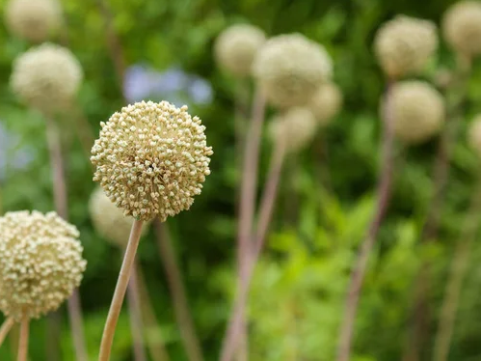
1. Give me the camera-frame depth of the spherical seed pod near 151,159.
About 0.522 m.
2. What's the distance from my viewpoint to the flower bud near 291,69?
About 0.848 m.
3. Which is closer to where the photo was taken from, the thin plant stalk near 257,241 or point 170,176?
Point 170,176.
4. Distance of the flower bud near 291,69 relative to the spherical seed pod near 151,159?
About 0.350 m.
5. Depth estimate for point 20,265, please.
About 0.578 m.
